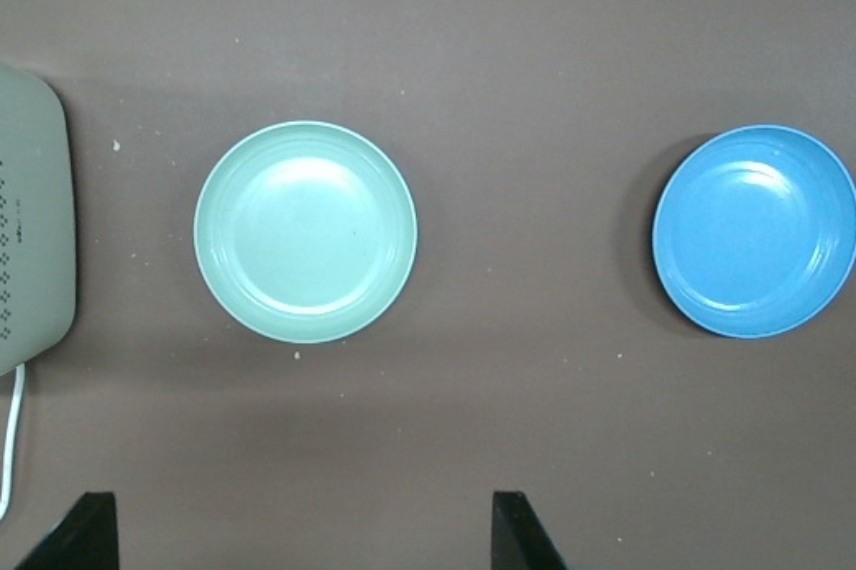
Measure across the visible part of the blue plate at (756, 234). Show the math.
Actual size ≈ 19.8 cm
Edge pixels: (756, 125), (756, 335)
Size in the image = 335 - 125 = 210 px
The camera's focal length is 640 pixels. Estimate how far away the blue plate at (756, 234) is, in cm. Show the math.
Depth = focal length · actual size / size in the image = 640 · 19.8 / 210 = 60.3 cm
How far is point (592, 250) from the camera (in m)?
0.61
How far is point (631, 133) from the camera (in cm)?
59.5
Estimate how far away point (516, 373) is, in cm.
61.8
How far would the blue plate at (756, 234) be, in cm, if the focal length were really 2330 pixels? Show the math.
Depth = focal length · actual size / size in the image = 2330 · 19.8 / 210 = 219.7 cm
